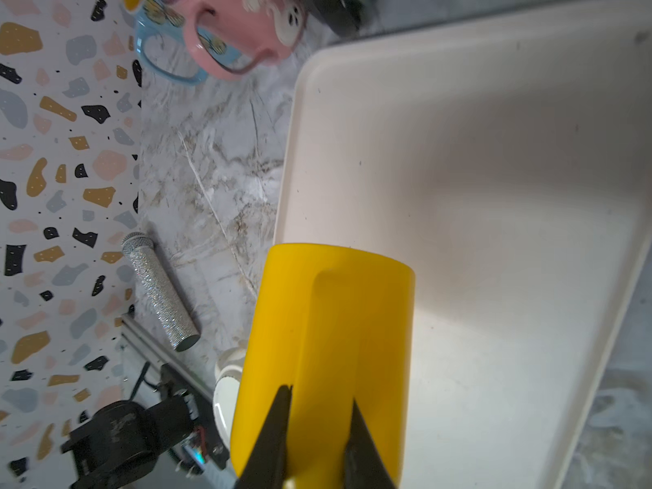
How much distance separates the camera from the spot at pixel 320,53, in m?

Close to 0.263 m.

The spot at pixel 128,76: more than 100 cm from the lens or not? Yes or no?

No

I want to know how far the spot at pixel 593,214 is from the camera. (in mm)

About 170 mm.

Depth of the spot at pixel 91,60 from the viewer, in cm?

About 49.8 cm from the camera.

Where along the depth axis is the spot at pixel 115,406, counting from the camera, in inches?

That's 14.1 in.

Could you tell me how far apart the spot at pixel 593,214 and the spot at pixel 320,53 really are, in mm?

My estimate is 244 mm.

